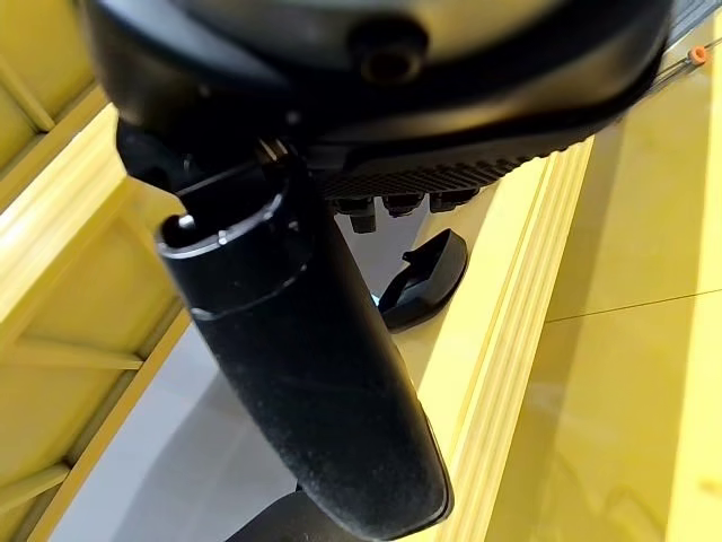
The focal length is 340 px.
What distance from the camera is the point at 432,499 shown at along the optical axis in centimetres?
8.1

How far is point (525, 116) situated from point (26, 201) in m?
0.35

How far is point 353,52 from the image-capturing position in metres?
0.05

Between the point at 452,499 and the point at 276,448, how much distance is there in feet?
0.17

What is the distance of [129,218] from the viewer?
30.8cm

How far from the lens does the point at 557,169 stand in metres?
0.41

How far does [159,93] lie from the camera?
0.162 ft

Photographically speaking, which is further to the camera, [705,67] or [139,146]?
[705,67]

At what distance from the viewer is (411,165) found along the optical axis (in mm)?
63

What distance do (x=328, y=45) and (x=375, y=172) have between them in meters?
0.02

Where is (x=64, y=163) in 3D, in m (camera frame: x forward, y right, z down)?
(0.279, -0.237, -0.094)

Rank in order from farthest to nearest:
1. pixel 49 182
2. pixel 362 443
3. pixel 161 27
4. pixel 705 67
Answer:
1. pixel 705 67
2. pixel 49 182
3. pixel 362 443
4. pixel 161 27

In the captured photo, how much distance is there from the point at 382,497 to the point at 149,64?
0.288 feet

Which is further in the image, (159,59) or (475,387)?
(475,387)

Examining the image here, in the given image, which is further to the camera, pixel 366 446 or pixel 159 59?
pixel 366 446

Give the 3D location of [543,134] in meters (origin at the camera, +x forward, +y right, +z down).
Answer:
(0.057, 0.031, -0.024)

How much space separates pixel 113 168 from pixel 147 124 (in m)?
0.29

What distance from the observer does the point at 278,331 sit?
0.192ft

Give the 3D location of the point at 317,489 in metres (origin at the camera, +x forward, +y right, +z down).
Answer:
(0.073, -0.009, 0.045)

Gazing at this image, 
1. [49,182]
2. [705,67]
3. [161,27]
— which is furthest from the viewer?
[705,67]

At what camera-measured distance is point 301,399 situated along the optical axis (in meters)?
0.06

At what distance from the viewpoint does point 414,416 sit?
2.88 inches
